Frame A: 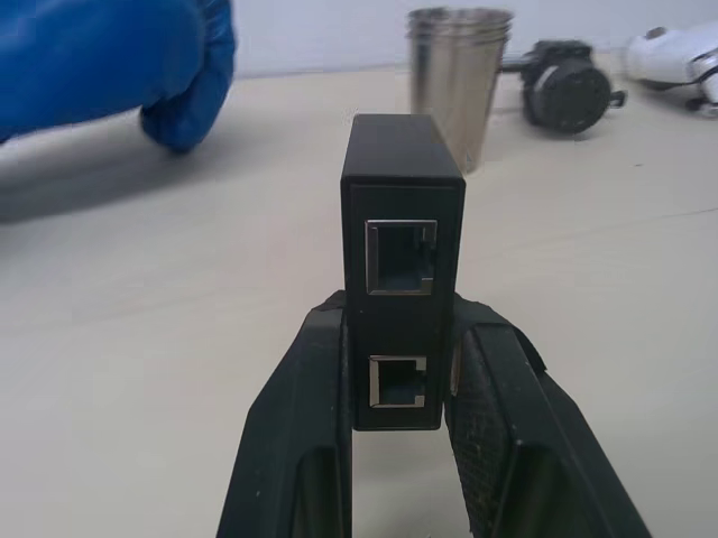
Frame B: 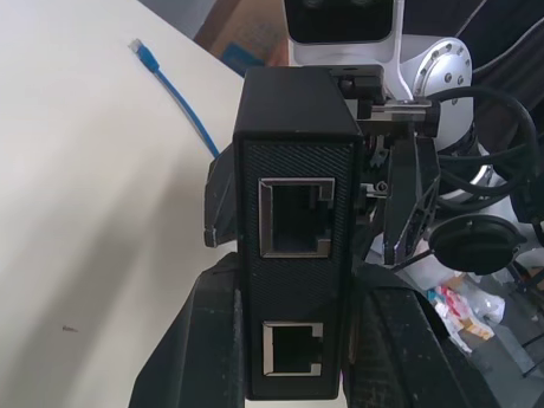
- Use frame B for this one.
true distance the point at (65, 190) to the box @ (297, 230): 0.219 meters
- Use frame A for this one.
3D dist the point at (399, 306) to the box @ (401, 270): 0.007 meters
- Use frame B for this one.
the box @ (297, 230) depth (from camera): 0.083 meters
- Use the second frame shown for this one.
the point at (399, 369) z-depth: 0.062 meters
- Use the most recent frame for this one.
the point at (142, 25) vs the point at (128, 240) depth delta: 0.295 meters
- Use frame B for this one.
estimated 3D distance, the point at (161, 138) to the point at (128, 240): 0.141 meters
